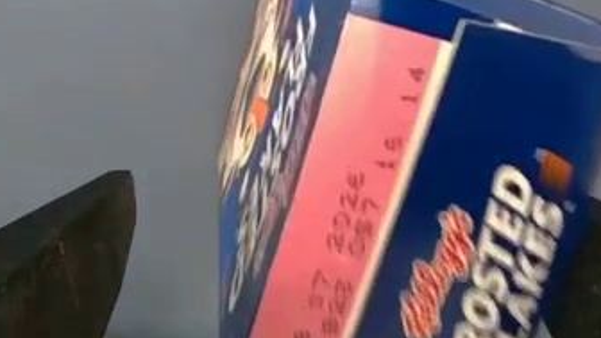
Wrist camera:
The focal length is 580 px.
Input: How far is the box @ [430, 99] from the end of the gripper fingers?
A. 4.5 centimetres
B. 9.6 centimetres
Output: A
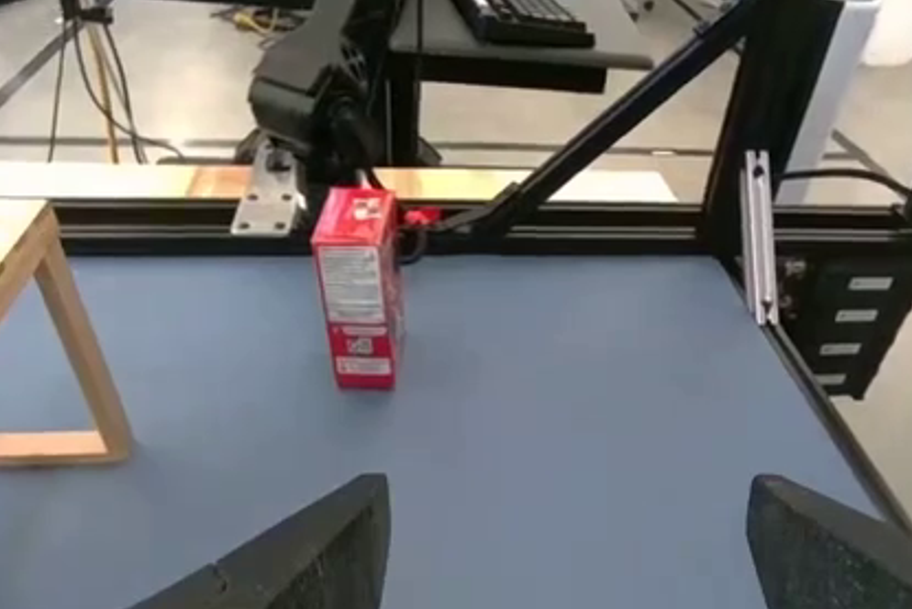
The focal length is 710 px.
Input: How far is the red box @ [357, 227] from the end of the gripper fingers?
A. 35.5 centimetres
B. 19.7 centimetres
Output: A
